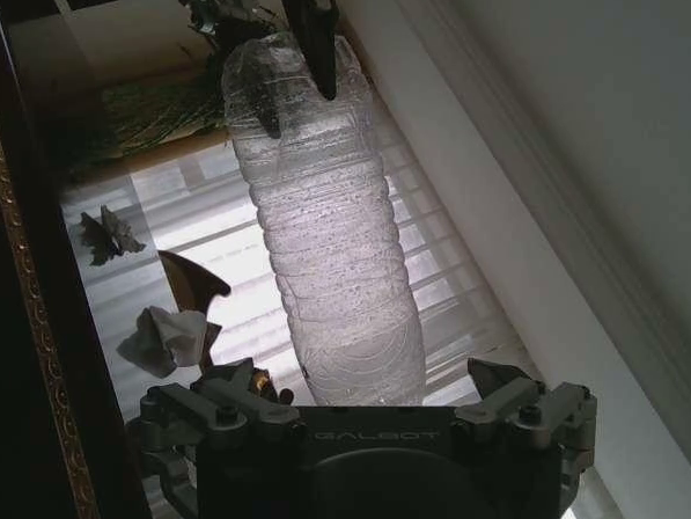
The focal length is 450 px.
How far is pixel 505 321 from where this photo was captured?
2764 mm

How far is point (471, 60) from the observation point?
2.23 m

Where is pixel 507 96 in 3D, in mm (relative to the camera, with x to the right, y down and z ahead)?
(775, -779, 2164)

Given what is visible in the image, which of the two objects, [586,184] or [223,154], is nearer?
[586,184]

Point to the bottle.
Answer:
(331, 213)

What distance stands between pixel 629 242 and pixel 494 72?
1.01 meters

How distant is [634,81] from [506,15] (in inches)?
28.00

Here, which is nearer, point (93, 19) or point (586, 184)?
point (586, 184)

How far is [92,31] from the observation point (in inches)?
98.28

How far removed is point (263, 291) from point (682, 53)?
2.13 meters

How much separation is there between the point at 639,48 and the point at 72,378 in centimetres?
187.9

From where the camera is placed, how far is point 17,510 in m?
0.28

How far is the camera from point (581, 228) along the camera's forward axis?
1.98 m

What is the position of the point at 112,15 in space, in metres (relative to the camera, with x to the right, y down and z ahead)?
(-1.287, -1.351, 2.471)

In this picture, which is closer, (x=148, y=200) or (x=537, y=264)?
(x=537, y=264)

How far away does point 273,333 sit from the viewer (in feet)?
8.41

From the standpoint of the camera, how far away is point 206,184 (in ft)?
9.32

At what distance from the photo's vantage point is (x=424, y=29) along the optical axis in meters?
2.28
